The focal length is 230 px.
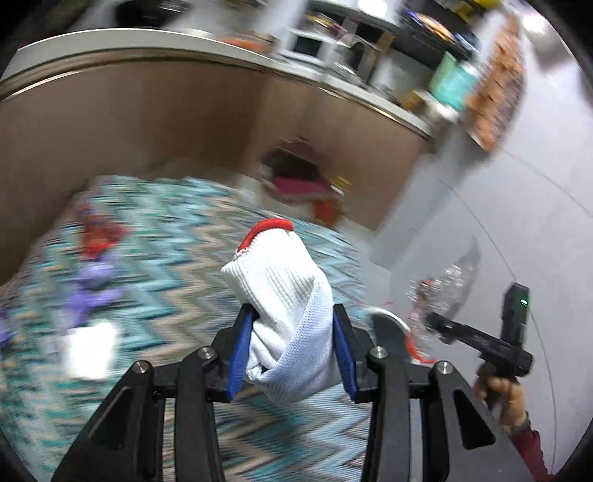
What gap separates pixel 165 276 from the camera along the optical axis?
0.882ft

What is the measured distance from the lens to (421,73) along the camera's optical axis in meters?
1.05

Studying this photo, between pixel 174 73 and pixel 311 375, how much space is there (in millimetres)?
673

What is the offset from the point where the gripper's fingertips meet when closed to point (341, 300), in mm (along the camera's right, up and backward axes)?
(74, -43, -206)

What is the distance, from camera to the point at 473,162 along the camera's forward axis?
2.389 feet

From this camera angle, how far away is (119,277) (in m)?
0.24

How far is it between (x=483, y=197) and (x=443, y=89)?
496mm

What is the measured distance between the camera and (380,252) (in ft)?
4.01

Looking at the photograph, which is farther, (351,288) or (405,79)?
(405,79)

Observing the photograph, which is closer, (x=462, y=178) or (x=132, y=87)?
(x=132, y=87)

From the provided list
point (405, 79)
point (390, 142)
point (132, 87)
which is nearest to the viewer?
point (132, 87)

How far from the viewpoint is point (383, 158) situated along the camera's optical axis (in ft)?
3.51

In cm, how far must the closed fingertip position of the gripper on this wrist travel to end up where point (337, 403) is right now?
17.7

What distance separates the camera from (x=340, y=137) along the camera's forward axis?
1062 mm

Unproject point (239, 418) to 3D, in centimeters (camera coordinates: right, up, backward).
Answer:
(-5.4, -17.0, -17.8)

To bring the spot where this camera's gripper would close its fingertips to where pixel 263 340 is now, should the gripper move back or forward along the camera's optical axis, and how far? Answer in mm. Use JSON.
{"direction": "back", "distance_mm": 32}

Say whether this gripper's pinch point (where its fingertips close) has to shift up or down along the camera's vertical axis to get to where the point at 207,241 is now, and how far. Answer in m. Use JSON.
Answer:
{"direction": "up", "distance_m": 0.047}

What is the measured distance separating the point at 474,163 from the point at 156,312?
1188 millimetres

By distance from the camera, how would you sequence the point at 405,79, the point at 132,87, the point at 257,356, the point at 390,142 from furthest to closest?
the point at 405,79 > the point at 390,142 > the point at 132,87 > the point at 257,356

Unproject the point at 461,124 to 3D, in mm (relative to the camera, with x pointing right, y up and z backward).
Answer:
(738, 550, -681)

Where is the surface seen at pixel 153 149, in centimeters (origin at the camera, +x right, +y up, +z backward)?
(-38.8, 27.5, -49.8)

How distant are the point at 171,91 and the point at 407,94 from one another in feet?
4.93

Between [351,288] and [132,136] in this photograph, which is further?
[132,136]

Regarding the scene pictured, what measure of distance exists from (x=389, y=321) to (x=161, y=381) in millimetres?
699

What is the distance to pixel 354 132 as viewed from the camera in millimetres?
1029

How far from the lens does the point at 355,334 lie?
9.1cm

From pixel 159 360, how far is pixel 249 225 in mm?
265
